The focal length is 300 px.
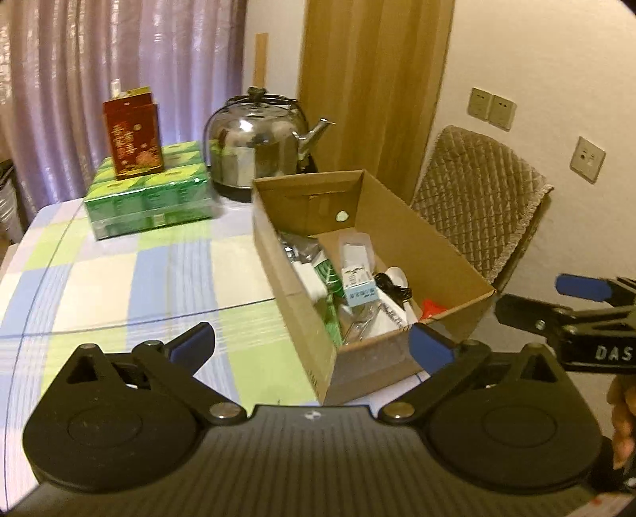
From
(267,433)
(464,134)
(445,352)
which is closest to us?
(267,433)

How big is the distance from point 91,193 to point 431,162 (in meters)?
0.952

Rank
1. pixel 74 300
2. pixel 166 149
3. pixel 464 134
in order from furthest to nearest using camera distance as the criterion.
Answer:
pixel 464 134, pixel 166 149, pixel 74 300

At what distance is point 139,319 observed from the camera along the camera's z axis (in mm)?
381

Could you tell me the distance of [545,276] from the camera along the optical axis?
64.1cm

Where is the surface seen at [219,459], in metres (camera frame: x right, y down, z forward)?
(-0.018, 0.039, 0.044)

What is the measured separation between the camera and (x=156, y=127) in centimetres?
48.2

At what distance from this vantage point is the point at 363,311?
1.173ft

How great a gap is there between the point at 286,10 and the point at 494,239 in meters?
0.897

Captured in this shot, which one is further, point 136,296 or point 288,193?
point 288,193

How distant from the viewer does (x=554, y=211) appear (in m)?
0.583

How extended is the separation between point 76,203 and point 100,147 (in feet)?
2.814

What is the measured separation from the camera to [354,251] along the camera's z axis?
54.3 centimetres

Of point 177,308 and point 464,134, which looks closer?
point 177,308

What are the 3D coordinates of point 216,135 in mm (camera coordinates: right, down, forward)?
(-214, -264, 601)

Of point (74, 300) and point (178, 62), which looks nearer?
point (74, 300)

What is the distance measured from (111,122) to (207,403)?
1.912 feet

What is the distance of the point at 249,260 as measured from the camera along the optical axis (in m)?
0.508

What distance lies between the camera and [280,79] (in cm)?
80.8

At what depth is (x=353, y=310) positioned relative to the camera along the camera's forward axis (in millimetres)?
359

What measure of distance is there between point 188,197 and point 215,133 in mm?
173

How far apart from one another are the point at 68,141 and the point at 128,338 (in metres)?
1.368

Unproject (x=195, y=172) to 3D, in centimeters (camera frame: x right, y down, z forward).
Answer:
(-23.7, -16.6, 55.3)
